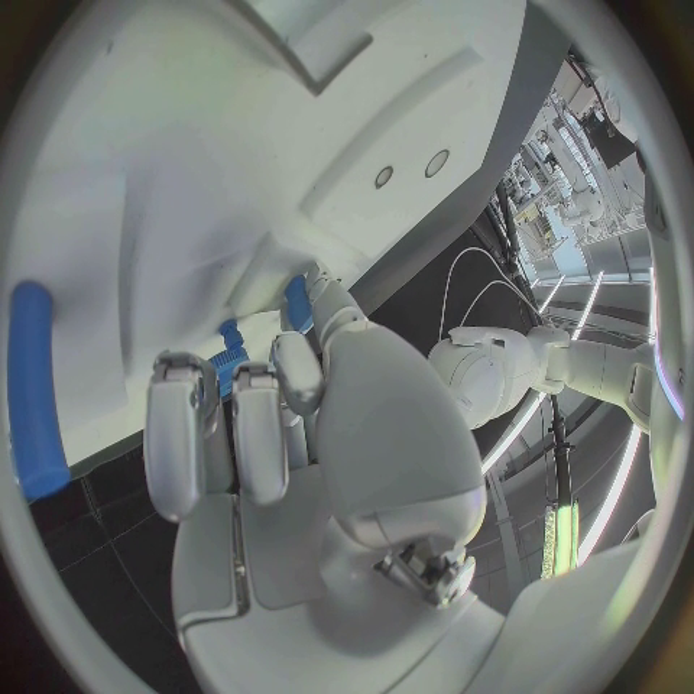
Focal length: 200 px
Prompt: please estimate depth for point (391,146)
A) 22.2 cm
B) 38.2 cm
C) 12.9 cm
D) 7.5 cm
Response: D) 7.5 cm

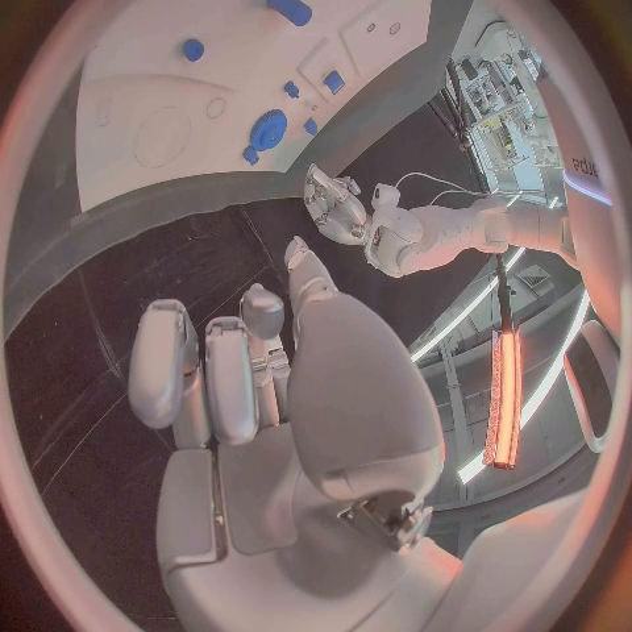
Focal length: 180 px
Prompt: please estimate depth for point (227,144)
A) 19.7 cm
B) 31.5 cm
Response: A) 19.7 cm

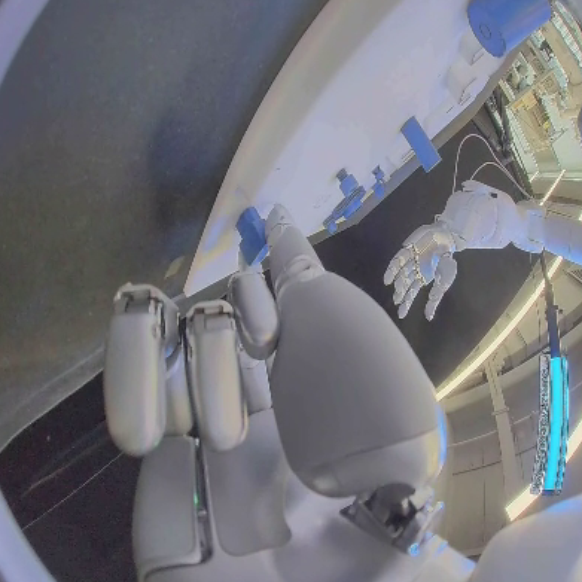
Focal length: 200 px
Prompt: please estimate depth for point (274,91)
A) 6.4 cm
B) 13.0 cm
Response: A) 6.4 cm

